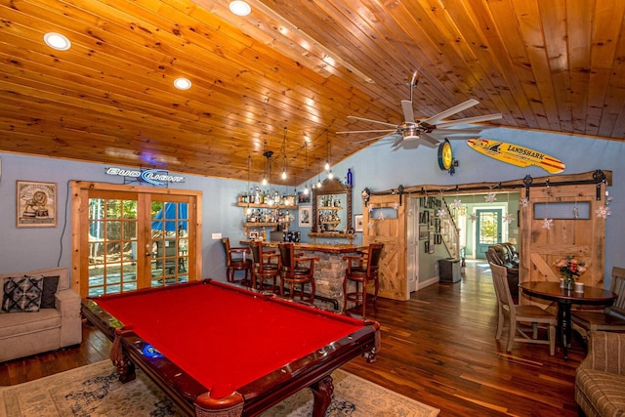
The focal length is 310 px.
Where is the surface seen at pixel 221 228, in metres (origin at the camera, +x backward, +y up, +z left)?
(-6.76, -0.43, 1.99)

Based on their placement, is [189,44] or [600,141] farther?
[600,141]

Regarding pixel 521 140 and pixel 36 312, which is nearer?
pixel 36 312

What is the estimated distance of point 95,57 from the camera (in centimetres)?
299

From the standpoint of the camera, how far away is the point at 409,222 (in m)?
6.54

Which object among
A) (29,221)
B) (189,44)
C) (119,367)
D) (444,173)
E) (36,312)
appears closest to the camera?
(119,367)

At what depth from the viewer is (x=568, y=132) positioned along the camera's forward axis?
4465mm

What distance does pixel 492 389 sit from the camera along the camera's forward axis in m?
2.93

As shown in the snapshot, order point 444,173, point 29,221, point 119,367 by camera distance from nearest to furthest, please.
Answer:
point 119,367
point 29,221
point 444,173

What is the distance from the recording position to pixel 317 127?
17.5 feet

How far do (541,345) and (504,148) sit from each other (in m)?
2.94

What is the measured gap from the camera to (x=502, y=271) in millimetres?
3838

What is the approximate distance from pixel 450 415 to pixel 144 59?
4.31 meters

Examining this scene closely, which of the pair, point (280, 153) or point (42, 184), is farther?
point (280, 153)

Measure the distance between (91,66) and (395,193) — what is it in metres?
5.15

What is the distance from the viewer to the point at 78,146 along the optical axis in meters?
4.50

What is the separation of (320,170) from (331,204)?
2.82ft

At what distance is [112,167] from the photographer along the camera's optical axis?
17.2 feet

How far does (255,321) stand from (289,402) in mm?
986

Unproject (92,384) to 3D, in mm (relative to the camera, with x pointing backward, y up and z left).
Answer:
(-3027, -1715, 2148)

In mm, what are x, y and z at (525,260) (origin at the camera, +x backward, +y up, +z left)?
(-4844, -808, -3330)

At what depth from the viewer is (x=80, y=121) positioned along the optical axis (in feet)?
12.8

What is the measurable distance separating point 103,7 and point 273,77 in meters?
1.76
